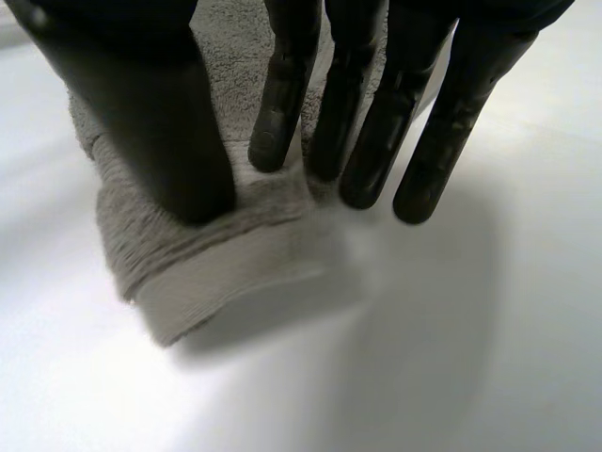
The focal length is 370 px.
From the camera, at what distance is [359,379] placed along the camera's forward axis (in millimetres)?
123

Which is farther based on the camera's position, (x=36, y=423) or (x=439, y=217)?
(x=439, y=217)

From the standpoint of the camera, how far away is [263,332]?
0.442 ft

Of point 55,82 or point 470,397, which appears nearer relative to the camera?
point 470,397

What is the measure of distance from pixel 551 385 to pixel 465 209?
0.233 ft

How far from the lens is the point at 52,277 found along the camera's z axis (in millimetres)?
155

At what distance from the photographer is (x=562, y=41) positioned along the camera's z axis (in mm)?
255

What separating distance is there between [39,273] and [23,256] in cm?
1.3

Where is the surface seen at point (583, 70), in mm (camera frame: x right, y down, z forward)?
(178, -95, 229)

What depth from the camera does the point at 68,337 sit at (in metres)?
0.140

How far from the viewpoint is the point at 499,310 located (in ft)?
0.429

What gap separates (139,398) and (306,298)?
67 mm

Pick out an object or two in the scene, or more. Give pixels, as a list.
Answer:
- towel [207, 267]

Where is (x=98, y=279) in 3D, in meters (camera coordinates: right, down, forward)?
(-0.083, 0.023, 0.153)

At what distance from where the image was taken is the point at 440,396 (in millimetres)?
118

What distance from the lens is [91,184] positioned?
184mm

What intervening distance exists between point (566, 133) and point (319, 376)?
0.172 meters

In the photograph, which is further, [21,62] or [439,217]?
[21,62]
